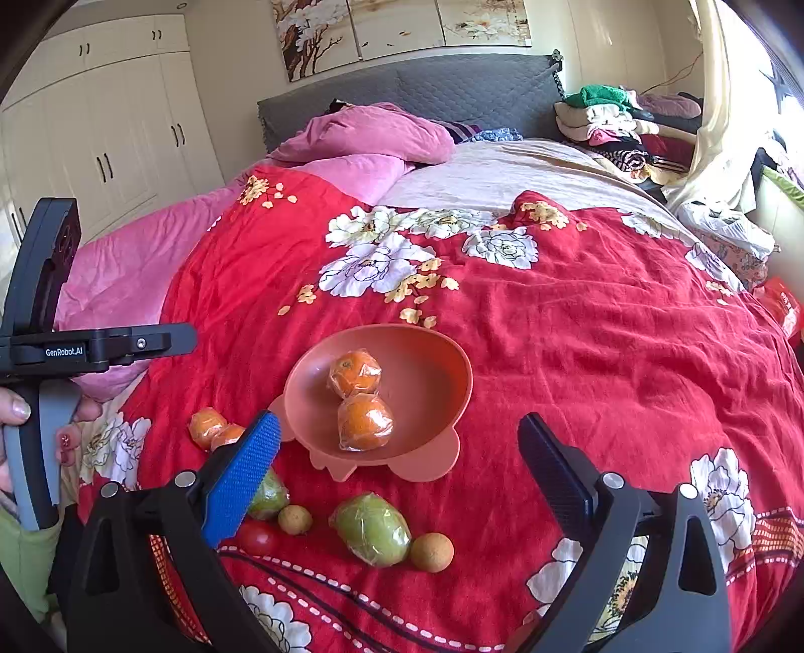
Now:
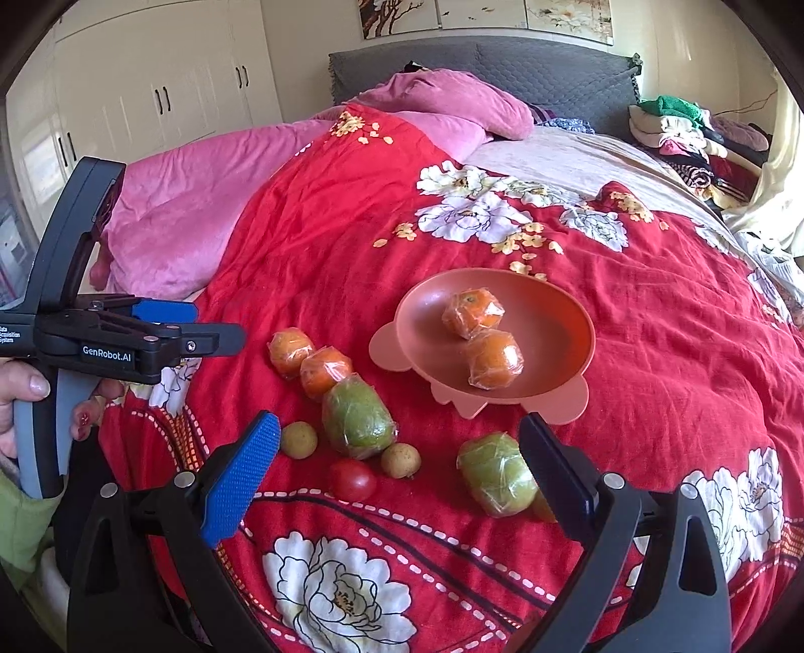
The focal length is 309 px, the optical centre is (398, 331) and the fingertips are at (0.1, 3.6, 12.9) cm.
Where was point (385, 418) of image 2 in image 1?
[273, 485]
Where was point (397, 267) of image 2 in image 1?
[294, 335]
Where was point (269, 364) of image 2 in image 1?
[192, 441]
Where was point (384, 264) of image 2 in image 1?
[283, 333]
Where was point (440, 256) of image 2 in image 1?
[336, 316]
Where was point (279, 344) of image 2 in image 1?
[195, 425]
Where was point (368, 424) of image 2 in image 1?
[259, 492]
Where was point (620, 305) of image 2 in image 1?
[518, 333]
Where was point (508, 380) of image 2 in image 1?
[379, 441]
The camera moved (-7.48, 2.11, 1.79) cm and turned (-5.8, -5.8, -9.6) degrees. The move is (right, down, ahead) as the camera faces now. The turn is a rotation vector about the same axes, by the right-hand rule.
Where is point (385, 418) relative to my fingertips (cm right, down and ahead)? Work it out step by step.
In image 1: (273, 485)
Lens distortion: too large to triangulate
Estimated depth ≈ 18.1 cm
Right of the camera ≈ -0.8 cm
Down from the camera ≈ 5.3 cm
From the fingertips = (right, down, depth) − fingertips = (-0.8, 5.3, 18.1) − (0.1, 3.6, 12.9) = (-0.9, 1.7, 5.2) cm
Is that point where the fingertips would close? no
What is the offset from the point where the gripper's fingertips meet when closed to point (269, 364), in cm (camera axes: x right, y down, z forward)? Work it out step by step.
In image 1: (192, 441)
Lens distortion: too large to triangulate
Estimated depth ≈ 24.2 cm
Right of the camera ≈ -10.8 cm
Down from the camera ≈ 2.8 cm
From the fingertips = (right, down, depth) − fingertips = (-10.8, 2.8, 24.2) − (0.1, 3.6, 12.9) = (-10.9, -0.8, 11.3) cm
Is that point where the fingertips would close? no
